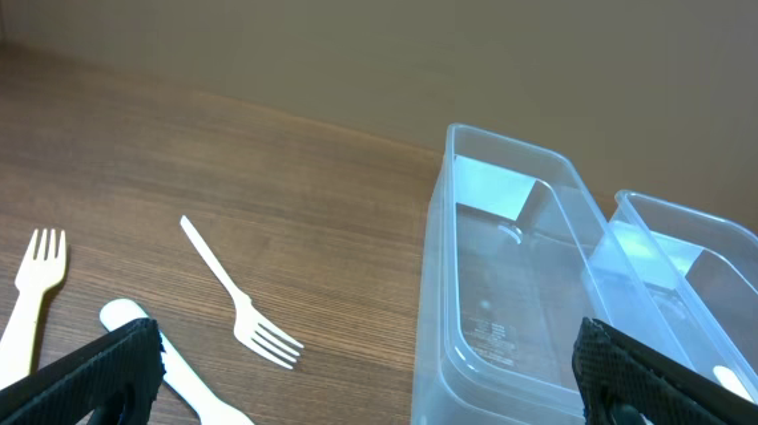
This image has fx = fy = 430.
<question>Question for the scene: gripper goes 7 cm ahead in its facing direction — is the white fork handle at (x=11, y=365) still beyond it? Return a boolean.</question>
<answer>True</answer>
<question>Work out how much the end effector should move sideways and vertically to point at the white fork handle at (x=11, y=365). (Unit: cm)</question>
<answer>19.3 cm left and 11.6 cm down.</answer>
